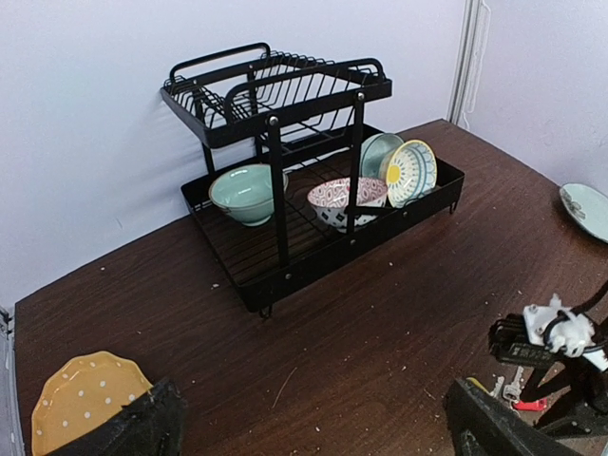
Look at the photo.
Operator: The yellow dotted plate at (x=91, y=389) stays where it is. Does the silver key at (x=511, y=391) need to be moved left or right to reach it?
A) left
B) right
Robot: A
Operator: which way vertically in the image should the gripper go to back away from the yellow dotted plate at (x=91, y=389), down or up?
A) up
B) down
Robot: A
Operator: In which vertical direction, as seen in the image, should the gripper move to get closer to the silver key at (x=511, y=391)?
A) down
B) up
Robot: A
Operator: Say the robot moves its gripper 200 millimeters forward in the direction it's pointing. Would the fingertips end up past where they'd be level with the silver key at (x=511, y=391)?
A) Yes
B) No
Robot: A
